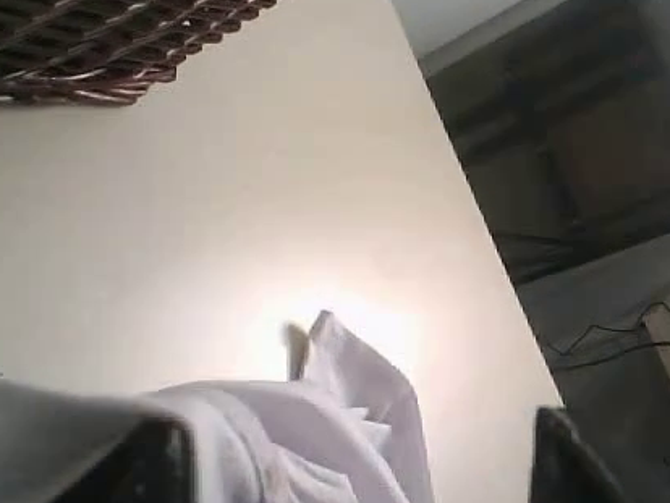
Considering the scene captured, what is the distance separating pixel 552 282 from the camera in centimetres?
237.1

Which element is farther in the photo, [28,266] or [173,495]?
[28,266]

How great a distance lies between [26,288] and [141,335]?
70 mm

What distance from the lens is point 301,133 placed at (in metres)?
0.69

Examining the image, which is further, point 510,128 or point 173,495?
point 510,128

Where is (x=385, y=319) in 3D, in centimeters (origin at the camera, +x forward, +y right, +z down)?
(68.0, 4.4, 5.8)

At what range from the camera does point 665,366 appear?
1.61m

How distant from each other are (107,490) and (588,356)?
1.75m

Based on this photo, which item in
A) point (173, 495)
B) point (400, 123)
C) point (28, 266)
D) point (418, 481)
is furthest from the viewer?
point (400, 123)

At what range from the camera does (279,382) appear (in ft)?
1.65

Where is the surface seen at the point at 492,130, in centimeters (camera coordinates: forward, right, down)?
(270.5, 54.0, -41.5)

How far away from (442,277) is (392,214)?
9.2 cm

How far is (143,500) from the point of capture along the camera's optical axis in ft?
0.30

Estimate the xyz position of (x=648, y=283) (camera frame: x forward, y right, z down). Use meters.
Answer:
(2.114, 0.839, 0.087)

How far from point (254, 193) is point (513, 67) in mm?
2264

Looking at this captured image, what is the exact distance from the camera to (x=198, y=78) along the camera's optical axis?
591 millimetres

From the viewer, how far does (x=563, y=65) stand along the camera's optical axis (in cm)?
264.7

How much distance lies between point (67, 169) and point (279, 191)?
0.658ft

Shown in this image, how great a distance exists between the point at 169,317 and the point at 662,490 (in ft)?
1.32

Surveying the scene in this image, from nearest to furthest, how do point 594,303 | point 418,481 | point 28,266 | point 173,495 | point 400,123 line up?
point 173,495 < point 28,266 < point 418,481 < point 400,123 < point 594,303

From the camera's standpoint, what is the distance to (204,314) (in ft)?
1.62

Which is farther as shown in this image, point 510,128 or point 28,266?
point 510,128

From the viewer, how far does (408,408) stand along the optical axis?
597 mm
